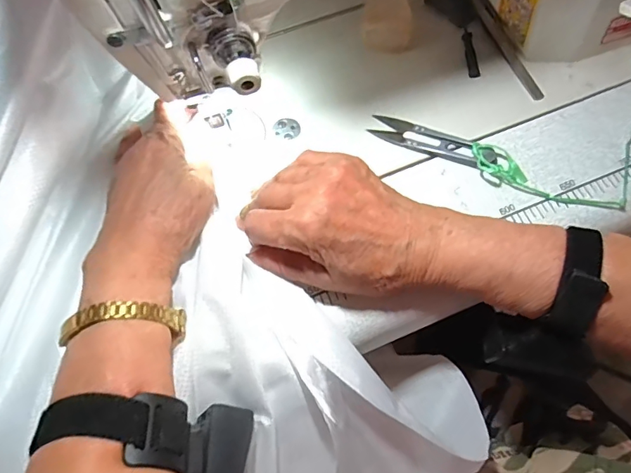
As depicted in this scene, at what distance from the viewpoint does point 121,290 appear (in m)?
0.289

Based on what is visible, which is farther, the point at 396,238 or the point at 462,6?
the point at 462,6

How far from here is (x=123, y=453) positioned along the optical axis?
0.778ft

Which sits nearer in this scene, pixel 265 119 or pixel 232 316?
pixel 232 316

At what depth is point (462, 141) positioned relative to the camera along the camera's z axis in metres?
0.350

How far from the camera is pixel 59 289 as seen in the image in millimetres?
357

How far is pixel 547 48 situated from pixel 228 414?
0.352 metres

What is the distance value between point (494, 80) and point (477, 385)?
303 mm

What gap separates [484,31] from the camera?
1.267 ft

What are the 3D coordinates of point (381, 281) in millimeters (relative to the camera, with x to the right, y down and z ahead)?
(41, 27, 294)

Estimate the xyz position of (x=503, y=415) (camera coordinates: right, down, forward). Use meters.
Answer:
(0.181, 0.171, 0.448)

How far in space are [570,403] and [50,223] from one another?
448 mm

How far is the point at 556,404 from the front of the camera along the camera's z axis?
0.423 meters

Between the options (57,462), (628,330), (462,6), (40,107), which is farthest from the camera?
(462,6)

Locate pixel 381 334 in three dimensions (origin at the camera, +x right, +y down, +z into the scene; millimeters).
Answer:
(45, 66, 324)

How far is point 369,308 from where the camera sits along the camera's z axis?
322mm

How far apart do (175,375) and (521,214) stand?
0.250 metres

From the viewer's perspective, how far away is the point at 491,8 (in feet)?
1.283

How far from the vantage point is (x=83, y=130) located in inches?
14.76

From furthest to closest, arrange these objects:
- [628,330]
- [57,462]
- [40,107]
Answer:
[40,107] → [628,330] → [57,462]

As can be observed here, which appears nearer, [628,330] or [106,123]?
[628,330]

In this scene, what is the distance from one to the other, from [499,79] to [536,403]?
296 mm
